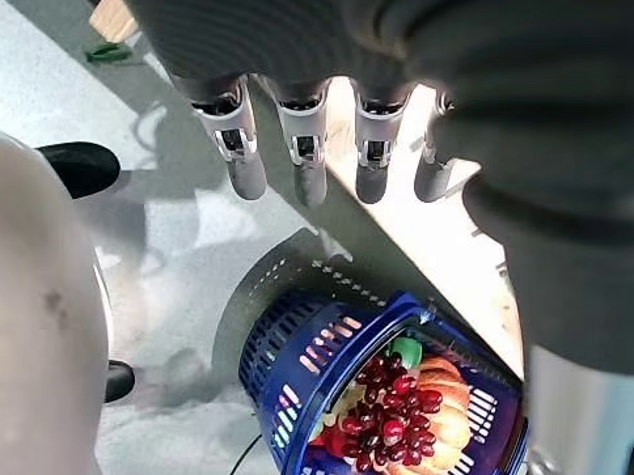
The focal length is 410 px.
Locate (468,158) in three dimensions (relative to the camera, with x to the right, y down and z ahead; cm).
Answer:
(2.3, -1.2, 6.4)

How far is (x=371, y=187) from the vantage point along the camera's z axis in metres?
0.181

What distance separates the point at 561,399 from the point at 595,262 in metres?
0.028

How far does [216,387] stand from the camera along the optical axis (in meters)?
0.732

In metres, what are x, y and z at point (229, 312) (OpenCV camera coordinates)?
(-0.153, 0.133, 0.717)

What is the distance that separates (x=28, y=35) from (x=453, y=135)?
670mm

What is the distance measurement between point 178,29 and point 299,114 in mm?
66

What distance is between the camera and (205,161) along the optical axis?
2.195ft

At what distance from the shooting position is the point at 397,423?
1.899 feet

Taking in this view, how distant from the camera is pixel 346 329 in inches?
19.28

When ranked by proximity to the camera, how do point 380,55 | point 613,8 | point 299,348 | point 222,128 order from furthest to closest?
point 299,348 → point 222,128 → point 380,55 → point 613,8

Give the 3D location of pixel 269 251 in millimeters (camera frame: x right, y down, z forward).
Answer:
(-85, 28, 732)

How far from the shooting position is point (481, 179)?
0.065 meters

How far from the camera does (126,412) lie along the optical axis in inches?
26.15

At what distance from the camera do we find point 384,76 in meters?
0.085

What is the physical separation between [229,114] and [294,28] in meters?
0.065

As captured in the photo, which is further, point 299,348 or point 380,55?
point 299,348

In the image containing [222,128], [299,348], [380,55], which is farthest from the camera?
[299,348]

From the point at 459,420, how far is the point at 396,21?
2.180 feet

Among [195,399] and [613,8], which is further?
[195,399]

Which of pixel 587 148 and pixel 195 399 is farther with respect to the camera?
pixel 195 399

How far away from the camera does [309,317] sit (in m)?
0.578

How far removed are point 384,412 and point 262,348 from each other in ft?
0.681
